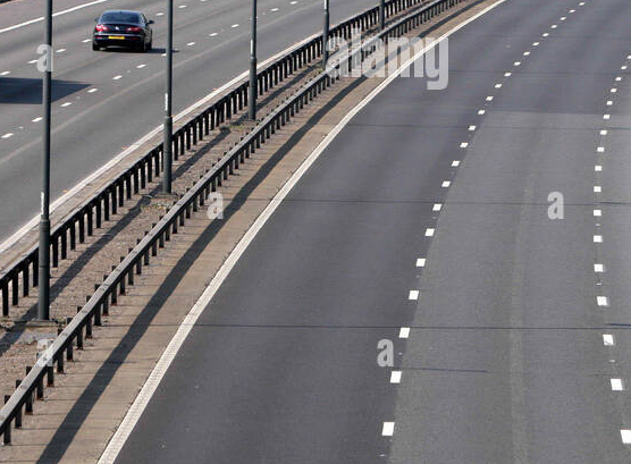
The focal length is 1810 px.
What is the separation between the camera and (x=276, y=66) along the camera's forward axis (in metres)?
56.4

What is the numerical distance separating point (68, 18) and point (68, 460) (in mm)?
50412

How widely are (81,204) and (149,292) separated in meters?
6.80

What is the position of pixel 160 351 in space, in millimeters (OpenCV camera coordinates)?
(-2469, 1894, 29293)

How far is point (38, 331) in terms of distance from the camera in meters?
29.9

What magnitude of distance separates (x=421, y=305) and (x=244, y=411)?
708cm

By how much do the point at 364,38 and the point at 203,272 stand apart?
32.1m

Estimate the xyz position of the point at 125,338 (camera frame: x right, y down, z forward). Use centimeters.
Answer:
(-311, 174, 3003)

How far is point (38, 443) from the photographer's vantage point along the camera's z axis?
24.6 metres

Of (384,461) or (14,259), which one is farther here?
(14,259)

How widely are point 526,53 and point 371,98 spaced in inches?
451

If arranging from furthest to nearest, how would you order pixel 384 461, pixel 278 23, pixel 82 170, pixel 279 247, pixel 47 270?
pixel 278 23 > pixel 82 170 > pixel 279 247 > pixel 47 270 > pixel 384 461

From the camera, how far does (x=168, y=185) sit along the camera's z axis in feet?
132

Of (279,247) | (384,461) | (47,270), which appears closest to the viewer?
(384,461)

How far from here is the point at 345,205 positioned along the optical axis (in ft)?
134

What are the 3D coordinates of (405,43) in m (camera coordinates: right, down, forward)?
(3.34, -6.98, 66.98)

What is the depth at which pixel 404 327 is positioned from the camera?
30841 millimetres

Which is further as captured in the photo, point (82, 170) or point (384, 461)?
point (82, 170)

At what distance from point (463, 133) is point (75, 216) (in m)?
18.0

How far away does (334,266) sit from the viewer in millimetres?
35226

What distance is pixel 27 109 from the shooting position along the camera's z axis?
52.1 meters

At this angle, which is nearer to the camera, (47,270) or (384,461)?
(384,461)

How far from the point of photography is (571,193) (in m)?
42.9
